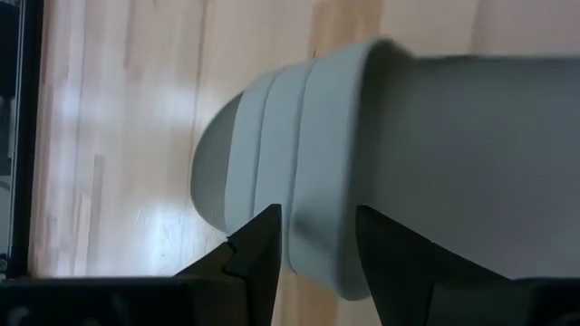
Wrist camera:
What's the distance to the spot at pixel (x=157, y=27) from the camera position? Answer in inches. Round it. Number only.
10
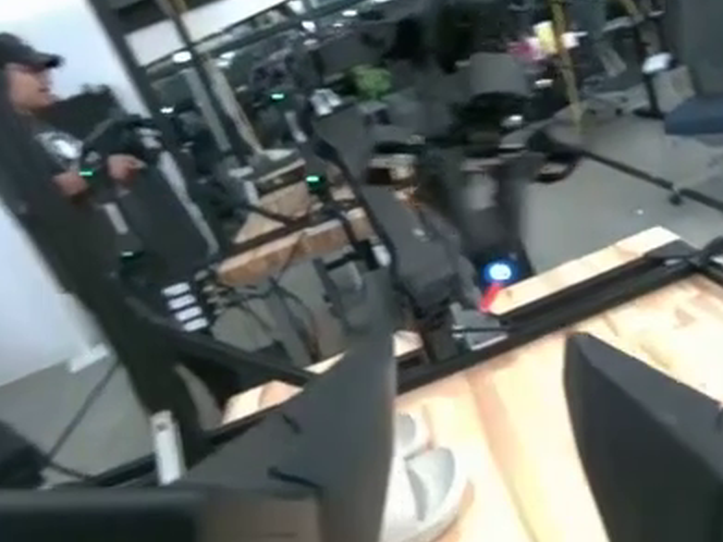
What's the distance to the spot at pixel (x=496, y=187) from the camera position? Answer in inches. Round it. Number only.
19
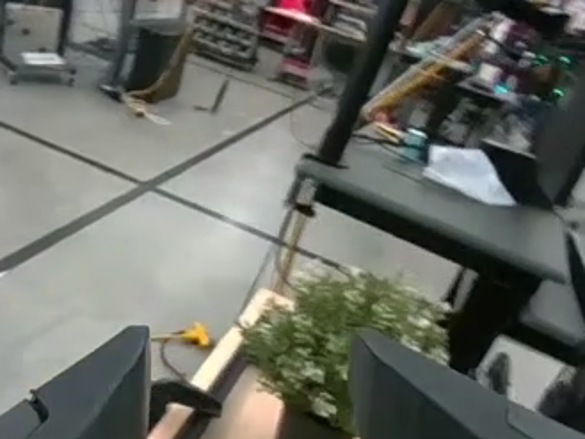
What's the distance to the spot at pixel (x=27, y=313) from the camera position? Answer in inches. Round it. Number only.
73
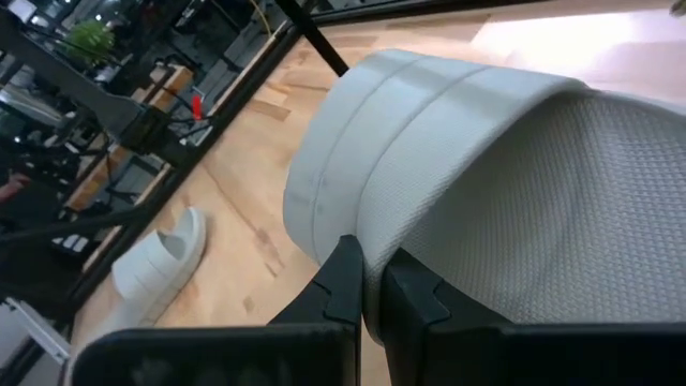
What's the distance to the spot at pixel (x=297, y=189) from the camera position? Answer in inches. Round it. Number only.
5
